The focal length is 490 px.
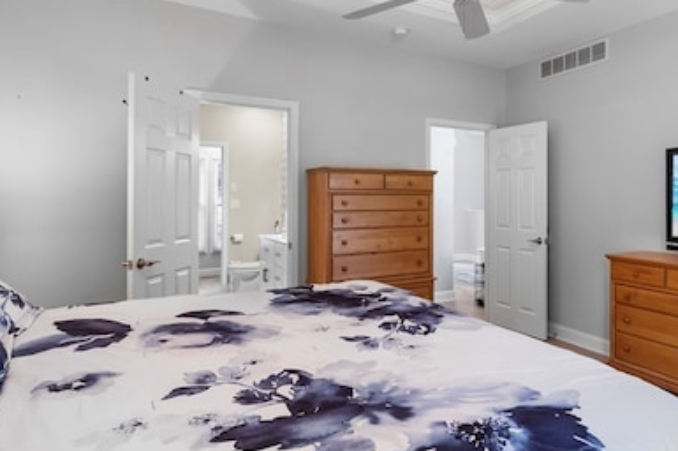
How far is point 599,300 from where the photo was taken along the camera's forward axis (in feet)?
12.7

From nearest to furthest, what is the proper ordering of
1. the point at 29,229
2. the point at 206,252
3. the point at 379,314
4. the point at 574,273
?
the point at 379,314 → the point at 29,229 → the point at 574,273 → the point at 206,252

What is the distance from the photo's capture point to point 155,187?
3315mm

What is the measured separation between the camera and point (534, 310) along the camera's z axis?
433 cm

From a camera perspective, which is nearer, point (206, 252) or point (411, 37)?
point (411, 37)

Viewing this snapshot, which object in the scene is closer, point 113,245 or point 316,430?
point 316,430

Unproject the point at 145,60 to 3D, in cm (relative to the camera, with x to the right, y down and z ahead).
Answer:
(-132, -117, 369)

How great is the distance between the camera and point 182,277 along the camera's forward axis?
3.62 metres

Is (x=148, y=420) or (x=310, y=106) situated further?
(x=310, y=106)

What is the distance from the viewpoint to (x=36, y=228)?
351cm

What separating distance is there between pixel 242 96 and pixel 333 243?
4.42ft

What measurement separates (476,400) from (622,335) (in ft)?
8.30

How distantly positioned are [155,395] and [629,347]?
2.96 m

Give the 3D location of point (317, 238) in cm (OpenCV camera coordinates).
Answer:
(-13, 10, 401)

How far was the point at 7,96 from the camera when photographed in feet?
11.1

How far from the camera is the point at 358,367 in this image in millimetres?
1469

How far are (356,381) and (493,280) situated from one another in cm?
385

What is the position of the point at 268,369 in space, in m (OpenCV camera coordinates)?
(-0.19, 0.41, 1.50)

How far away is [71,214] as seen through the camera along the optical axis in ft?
11.7

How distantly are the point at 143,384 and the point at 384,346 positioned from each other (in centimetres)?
69

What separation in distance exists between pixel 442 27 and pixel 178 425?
3.52 metres

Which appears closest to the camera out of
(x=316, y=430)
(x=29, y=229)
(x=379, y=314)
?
(x=316, y=430)

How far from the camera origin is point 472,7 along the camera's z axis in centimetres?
213
